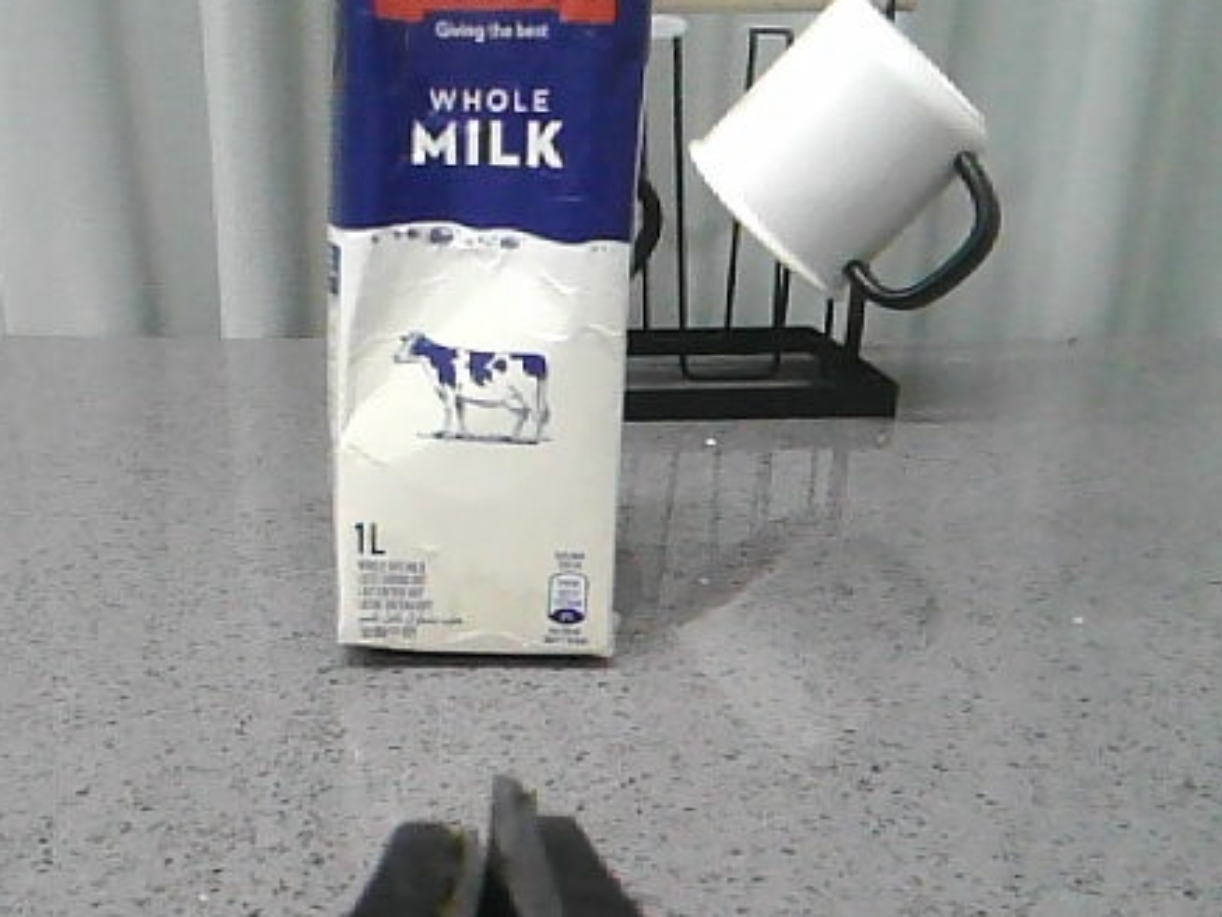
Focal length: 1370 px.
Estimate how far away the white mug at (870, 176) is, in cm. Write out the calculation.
Physical size ≈ 11.3 cm
Edges: (764, 72), (968, 271)
Size in pixels = √((968 - 764)² + (271 - 72)²) = 285 px
Depth = focal length · physical size / size in pixels = 1370 · 11.3 / 285 = 54.3 cm
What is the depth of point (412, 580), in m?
0.355
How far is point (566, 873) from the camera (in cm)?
10.6
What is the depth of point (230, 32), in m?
0.692
